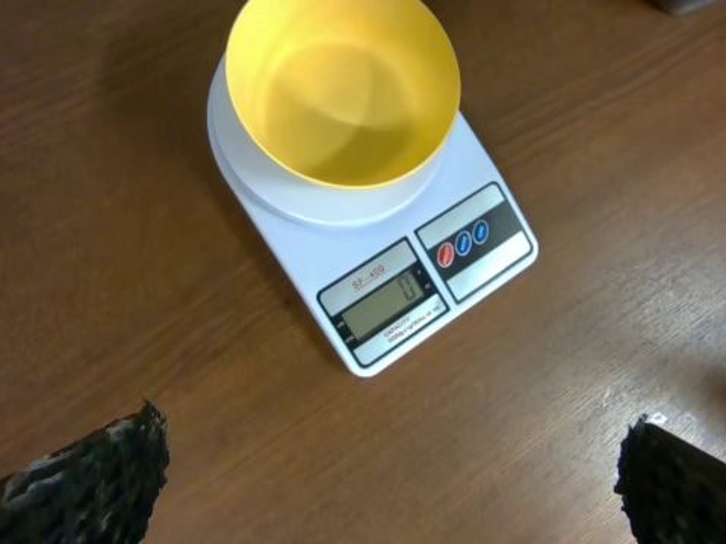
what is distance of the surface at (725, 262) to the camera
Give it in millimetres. 366 mm
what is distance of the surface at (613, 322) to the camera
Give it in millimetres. 346 mm
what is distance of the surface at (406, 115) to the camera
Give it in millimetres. 294 mm
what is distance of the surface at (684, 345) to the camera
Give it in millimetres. 352 mm
